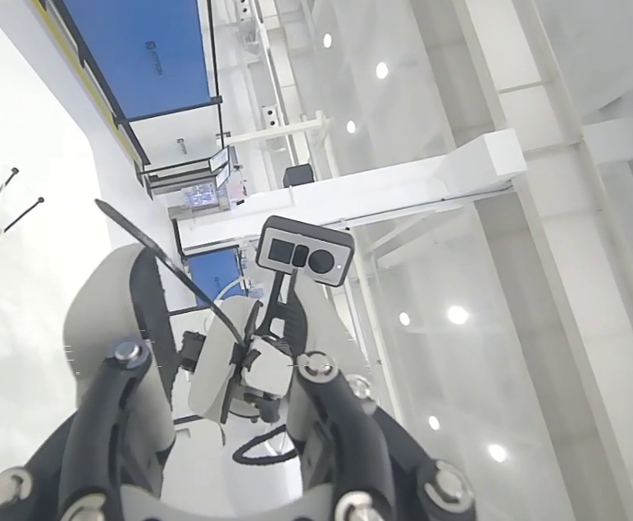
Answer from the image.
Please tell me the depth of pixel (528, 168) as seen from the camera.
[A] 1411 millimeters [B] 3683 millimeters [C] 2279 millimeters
[B]
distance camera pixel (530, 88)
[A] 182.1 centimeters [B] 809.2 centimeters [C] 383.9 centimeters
[C]
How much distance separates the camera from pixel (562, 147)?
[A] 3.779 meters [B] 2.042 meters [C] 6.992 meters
[A]
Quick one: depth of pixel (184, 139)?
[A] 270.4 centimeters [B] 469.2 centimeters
[A]
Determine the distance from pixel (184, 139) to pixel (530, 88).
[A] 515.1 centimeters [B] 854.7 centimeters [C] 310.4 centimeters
[C]
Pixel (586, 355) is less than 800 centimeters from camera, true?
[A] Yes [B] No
[A]
